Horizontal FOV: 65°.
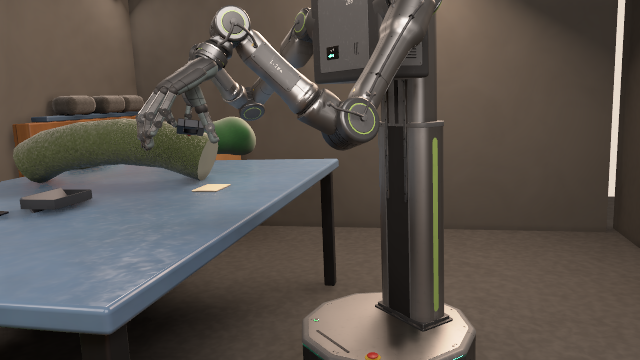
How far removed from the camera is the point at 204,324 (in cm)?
235.9

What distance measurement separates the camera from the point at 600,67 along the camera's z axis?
343.1cm

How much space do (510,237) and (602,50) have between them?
1.416 m

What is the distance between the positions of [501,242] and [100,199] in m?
2.646

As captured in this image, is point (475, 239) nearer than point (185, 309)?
No

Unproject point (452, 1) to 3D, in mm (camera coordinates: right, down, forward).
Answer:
(943, -1271, 3572)

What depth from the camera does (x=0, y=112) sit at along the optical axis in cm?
291.8

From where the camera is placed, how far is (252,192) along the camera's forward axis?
1.815 metres

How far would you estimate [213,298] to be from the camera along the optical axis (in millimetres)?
2669

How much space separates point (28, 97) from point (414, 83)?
8.629 ft

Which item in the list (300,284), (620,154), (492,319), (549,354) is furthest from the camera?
(620,154)

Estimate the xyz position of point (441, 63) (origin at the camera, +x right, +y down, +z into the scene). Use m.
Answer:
(0.886, -0.849, 3.658)

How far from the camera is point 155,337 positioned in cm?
224.7

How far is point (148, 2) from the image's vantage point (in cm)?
408.9

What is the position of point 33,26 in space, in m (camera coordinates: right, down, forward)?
(-1.804, -0.966, 3.159)

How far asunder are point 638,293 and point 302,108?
7.558 feet

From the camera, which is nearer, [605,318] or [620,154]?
[605,318]

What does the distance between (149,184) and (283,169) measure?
616 millimetres

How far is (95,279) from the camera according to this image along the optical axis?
0.961 metres

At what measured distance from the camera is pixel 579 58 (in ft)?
11.321

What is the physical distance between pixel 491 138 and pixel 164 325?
2572mm

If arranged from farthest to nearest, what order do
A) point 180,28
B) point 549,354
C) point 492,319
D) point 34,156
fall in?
point 180,28
point 492,319
point 34,156
point 549,354

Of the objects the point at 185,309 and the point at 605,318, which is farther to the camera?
the point at 185,309
